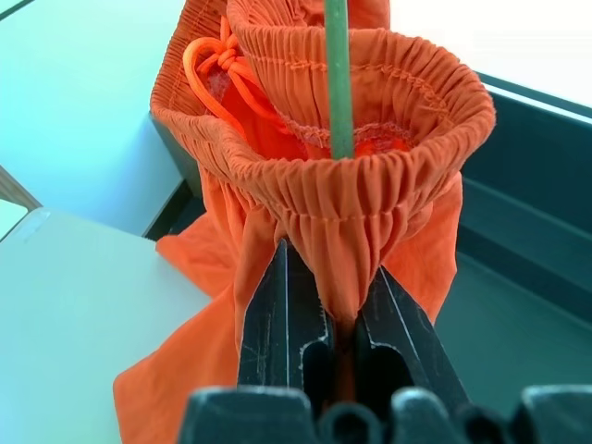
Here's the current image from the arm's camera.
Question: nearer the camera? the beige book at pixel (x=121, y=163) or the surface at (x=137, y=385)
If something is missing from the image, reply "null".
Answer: null

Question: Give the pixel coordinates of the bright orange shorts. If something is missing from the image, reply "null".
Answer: (x=371, y=185)

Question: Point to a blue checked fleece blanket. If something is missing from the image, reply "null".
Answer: null

